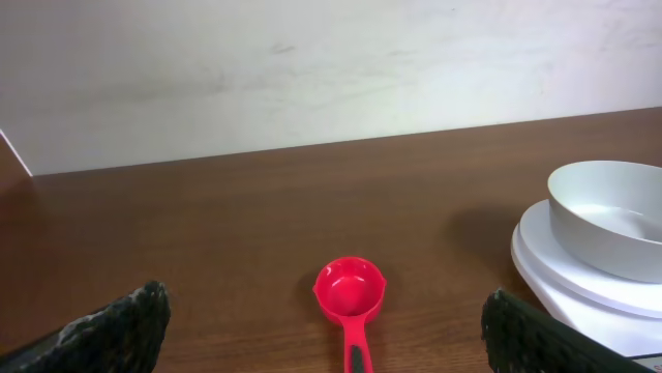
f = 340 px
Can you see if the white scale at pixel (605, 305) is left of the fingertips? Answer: No
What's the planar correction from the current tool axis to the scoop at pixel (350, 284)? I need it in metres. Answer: 0.017 metres to the right; 0.141 metres down
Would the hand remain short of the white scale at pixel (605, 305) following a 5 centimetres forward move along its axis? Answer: Yes
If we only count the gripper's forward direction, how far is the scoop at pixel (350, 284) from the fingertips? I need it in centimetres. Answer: 16.4 centimetres
